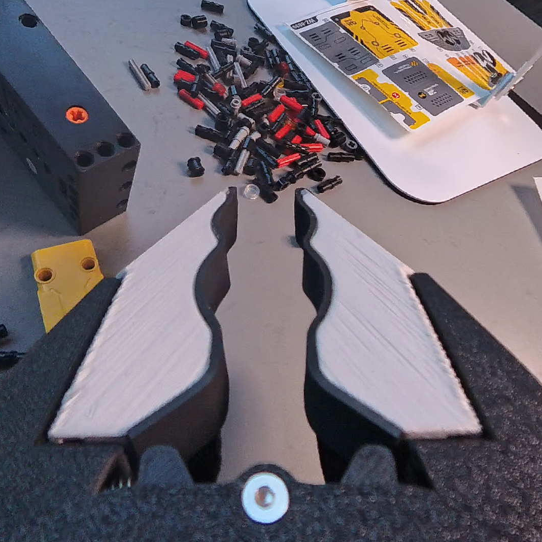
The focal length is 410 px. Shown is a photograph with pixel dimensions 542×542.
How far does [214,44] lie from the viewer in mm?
255

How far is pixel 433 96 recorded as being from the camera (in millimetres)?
276

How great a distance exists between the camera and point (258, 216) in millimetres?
210

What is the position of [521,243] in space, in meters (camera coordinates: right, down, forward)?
(0.155, -0.019, 0.252)

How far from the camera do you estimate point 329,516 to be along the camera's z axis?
0.053 m

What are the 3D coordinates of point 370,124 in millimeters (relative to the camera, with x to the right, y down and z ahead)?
(66, -99, 261)

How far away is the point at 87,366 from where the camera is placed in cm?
7.5

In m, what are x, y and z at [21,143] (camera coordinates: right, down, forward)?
(-0.102, -0.053, 0.162)

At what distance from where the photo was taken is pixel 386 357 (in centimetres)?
7.7

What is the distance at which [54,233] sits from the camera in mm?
177

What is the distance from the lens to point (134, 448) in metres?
0.065

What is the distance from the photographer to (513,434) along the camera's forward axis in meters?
0.066
